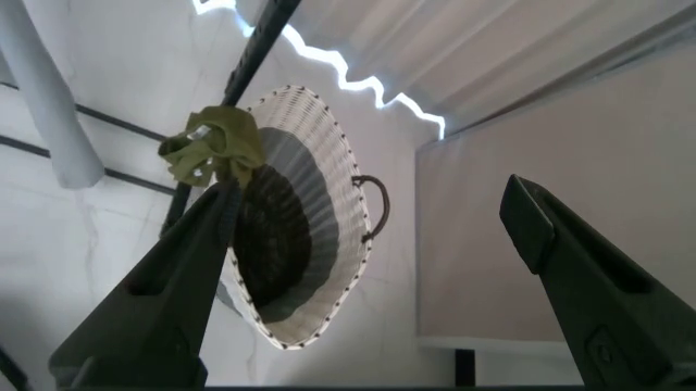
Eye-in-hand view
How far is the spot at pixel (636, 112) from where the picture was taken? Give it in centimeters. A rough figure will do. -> Roughly 98cm.
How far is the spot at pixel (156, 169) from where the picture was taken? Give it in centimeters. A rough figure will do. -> Roughly 97cm.
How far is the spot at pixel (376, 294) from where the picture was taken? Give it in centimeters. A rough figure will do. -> Roughly 129cm.
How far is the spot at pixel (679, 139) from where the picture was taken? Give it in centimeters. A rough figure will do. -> Roughly 88cm.
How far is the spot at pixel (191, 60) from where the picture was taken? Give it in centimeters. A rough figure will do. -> Roughly 111cm.
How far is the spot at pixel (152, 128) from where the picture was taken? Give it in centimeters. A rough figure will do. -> Roughly 99cm.
